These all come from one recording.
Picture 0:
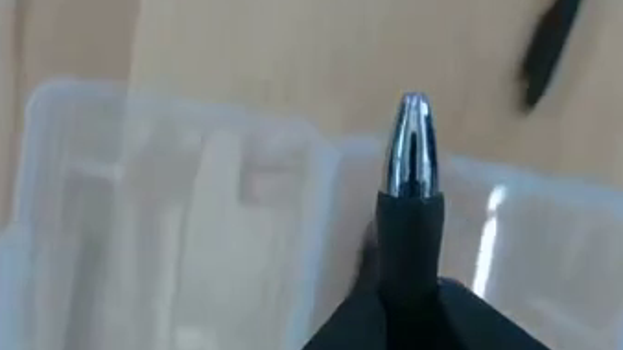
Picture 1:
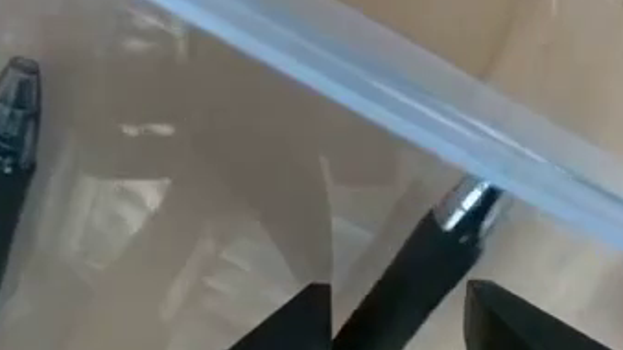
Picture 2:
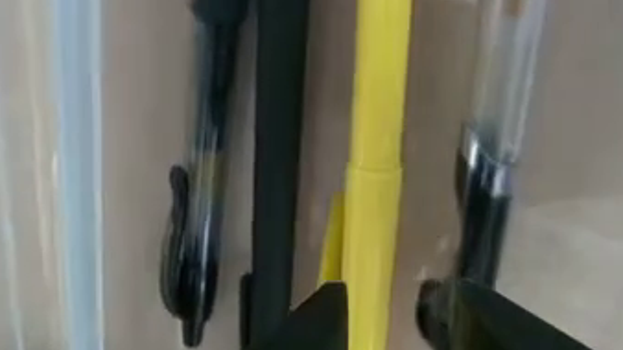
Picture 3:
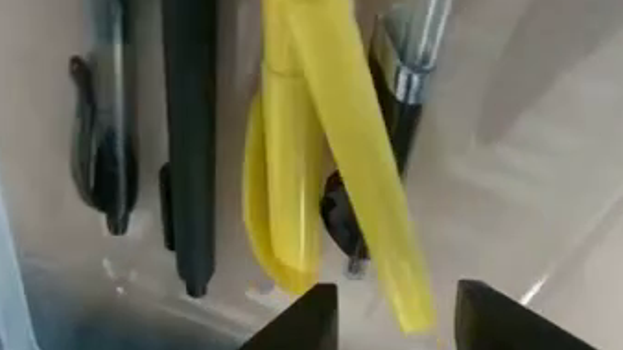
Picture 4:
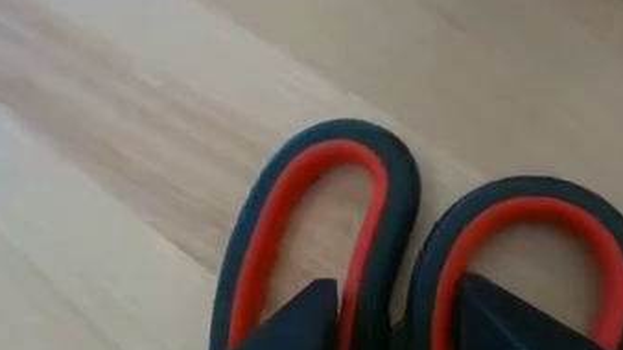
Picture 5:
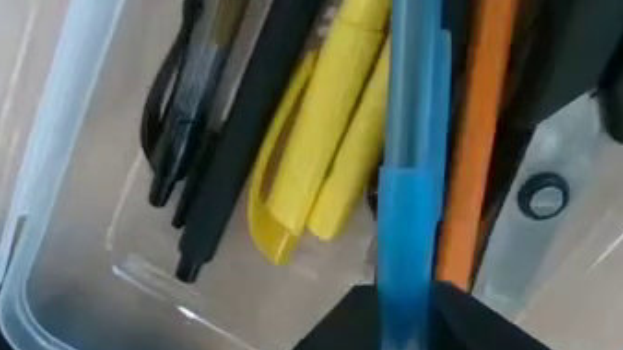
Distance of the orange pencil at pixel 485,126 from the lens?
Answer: 4.8 in
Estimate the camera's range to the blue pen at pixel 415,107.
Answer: 4.0 in
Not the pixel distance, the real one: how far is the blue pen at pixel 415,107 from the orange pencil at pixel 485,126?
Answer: 1.0 in
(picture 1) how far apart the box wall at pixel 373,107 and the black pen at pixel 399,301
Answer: 1.5 in
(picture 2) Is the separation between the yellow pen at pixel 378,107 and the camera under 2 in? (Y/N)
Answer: N
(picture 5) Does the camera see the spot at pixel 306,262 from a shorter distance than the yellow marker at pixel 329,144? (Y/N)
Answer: N
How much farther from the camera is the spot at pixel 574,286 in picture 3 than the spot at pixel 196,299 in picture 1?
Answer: 1.6 in
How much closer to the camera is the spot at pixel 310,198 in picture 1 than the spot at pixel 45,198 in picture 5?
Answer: 2.4 in
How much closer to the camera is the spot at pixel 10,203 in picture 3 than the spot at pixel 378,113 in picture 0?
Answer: 3.7 in
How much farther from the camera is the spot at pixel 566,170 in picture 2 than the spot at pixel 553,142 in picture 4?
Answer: 1.5 in
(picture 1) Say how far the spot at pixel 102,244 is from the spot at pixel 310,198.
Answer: 1.6 in
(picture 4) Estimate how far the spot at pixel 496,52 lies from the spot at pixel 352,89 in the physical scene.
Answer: 0.9 in
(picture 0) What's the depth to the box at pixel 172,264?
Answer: 10.4 in
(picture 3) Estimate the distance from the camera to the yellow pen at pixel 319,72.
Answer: 3.8 in
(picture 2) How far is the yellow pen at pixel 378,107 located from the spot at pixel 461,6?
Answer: 1.1 in
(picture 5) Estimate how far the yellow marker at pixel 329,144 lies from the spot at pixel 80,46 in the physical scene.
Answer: 2.7 in
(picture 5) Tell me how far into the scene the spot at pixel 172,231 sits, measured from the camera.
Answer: 6.5 in
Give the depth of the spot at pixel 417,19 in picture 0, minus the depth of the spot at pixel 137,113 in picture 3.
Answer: 4.6 in
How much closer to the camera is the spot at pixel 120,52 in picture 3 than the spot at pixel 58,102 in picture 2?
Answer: 0.8 in
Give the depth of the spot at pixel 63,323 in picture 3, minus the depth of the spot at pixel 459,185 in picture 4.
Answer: 4.1 in
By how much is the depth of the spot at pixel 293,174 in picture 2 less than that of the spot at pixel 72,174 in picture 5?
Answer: 1.2 in
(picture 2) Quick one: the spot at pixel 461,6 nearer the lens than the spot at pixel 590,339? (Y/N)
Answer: Y
